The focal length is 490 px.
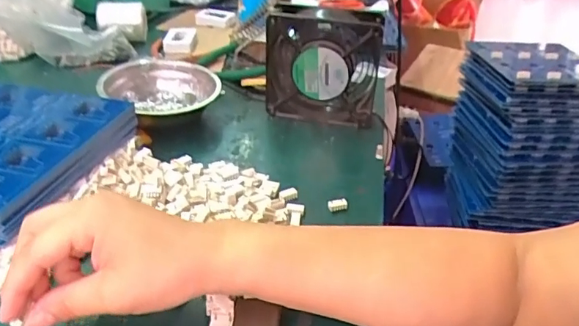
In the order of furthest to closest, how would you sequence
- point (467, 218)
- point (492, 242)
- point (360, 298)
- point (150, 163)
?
point (467, 218), point (150, 163), point (492, 242), point (360, 298)

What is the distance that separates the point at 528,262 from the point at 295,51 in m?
0.314

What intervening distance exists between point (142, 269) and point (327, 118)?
1.125ft

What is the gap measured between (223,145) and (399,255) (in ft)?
0.855

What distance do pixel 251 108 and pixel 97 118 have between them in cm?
20.5

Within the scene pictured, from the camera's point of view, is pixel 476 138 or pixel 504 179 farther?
pixel 476 138

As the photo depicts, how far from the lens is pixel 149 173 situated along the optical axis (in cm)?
41.2

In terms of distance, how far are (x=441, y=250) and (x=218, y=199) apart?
188mm

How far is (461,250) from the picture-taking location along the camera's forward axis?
1.074 ft

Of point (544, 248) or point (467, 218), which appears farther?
point (467, 218)

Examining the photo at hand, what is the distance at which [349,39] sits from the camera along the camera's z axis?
507 millimetres

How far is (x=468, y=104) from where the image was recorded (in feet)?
2.668

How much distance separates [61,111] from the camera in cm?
43.5

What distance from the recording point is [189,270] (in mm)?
280

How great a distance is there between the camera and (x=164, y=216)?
11.92 inches

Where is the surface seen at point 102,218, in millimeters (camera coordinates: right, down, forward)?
(-101, 30, 268)

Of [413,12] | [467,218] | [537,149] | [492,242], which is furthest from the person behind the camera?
[413,12]

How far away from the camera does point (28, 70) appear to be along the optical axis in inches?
25.84

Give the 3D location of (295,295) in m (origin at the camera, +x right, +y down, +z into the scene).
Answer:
(0.004, 0.081, 0.305)

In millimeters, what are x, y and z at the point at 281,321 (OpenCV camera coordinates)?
(-5, 103, 321)

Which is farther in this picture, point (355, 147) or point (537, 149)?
point (537, 149)

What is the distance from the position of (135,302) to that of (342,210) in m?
0.208

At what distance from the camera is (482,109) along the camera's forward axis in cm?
76.6
